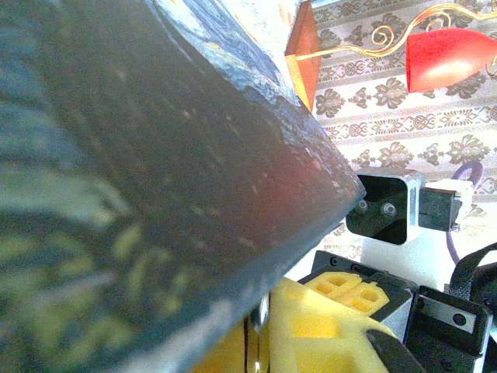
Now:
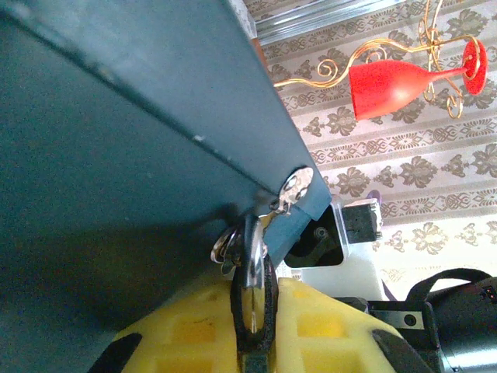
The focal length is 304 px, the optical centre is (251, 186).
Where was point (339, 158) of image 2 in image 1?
[383, 132]
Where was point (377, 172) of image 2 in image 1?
[423, 149]
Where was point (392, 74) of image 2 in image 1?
[453, 45]
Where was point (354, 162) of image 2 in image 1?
[399, 136]
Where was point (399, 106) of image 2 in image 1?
[456, 80]
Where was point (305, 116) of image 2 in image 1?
[351, 86]
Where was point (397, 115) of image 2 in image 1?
[453, 89]
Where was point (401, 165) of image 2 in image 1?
[449, 142]
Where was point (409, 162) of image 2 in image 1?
[459, 140]
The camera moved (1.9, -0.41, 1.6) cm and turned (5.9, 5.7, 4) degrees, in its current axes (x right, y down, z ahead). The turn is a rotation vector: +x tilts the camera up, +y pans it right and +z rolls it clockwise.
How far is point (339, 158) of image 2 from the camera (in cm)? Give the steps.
Same point in image 1: (383, 132)
Lens distortion: small
Without the rotation = (383, 132) rotated by (-5.9, -5.7, -4) degrees = (344, 158)
Parallax in x = 344 - 339 = 5 px, too small to triangulate
Depth by eye ~ 69.0 cm
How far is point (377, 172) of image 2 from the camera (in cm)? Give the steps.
Same point in image 1: (423, 149)
Lens distortion: small
Without the rotation = (423, 149) rotated by (-5.9, -5.7, -4) degrees = (382, 171)
Parallax in x = 382 - 377 = 5 px, too small to triangulate
Depth by eye ~ 66.3 cm
